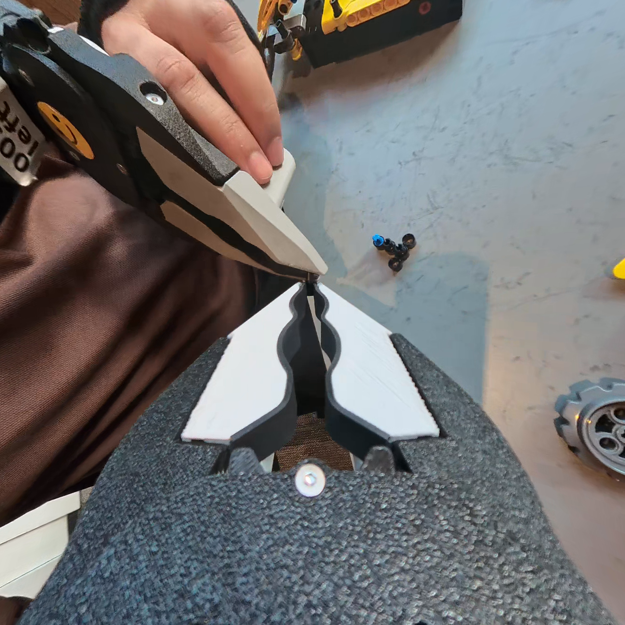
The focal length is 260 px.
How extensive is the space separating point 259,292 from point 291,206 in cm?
15.1

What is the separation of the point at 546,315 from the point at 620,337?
2.8cm

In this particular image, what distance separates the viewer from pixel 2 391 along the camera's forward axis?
0.18m

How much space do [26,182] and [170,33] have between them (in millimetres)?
103

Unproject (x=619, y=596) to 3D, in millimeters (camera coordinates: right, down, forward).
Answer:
(131, 121, 112)

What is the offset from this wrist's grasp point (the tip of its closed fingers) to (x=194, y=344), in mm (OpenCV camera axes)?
(-124, 48, 123)

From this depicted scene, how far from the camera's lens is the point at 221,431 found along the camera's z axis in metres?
0.06

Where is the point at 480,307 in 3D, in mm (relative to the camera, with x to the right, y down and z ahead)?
(93, -3, 145)

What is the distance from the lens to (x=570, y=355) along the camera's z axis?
4.96 inches

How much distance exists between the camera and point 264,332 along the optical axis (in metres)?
0.10

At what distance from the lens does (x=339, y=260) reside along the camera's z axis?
0.617ft

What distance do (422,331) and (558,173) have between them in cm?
10.4

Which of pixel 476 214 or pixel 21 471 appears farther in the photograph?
pixel 21 471

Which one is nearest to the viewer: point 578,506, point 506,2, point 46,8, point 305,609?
point 305,609

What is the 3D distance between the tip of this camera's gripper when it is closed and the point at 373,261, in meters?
0.05

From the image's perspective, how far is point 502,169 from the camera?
14.5 centimetres

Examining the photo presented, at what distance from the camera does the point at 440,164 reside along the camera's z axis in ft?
0.53

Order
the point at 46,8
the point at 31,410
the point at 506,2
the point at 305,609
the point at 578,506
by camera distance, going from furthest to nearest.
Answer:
the point at 46,8
the point at 31,410
the point at 506,2
the point at 578,506
the point at 305,609

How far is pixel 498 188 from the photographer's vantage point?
145mm

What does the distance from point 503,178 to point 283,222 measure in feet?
0.41

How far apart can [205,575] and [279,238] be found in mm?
118

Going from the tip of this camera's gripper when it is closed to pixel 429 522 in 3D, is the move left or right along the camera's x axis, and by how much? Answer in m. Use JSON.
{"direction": "right", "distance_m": 0.021}

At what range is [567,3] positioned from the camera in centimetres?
13.7

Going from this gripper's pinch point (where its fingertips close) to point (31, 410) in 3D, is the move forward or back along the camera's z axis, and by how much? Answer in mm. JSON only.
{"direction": "forward", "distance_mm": 34}

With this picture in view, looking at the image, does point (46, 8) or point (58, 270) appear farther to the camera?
point (46, 8)

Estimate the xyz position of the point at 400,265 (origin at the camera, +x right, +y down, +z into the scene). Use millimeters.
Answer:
(55, -29, 163)
